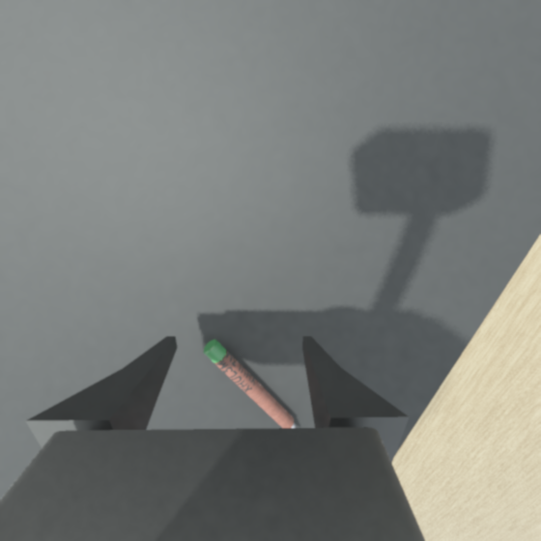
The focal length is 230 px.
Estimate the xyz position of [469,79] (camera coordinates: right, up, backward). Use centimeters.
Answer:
(9.8, 9.5, -11.5)

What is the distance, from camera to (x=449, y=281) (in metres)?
0.165

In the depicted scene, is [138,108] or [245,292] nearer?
[138,108]

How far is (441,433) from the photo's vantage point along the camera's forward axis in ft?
5.120

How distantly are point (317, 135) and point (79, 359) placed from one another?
25.0 centimetres

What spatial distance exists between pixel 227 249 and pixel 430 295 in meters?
0.150

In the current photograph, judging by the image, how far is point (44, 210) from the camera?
0.142 meters

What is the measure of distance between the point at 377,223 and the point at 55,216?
201mm

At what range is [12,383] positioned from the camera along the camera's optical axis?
20.9 centimetres

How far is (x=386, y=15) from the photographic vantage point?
105 mm

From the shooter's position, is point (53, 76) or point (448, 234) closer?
point (53, 76)

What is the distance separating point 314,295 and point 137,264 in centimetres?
12.5

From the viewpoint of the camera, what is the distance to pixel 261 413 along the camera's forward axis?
229mm

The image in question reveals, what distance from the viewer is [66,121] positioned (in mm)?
122

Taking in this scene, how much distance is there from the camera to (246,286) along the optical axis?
0.166m

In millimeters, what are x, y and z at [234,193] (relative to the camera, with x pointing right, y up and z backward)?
(-22, 46, -138)

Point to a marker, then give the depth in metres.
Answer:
(247, 384), 0.193 metres
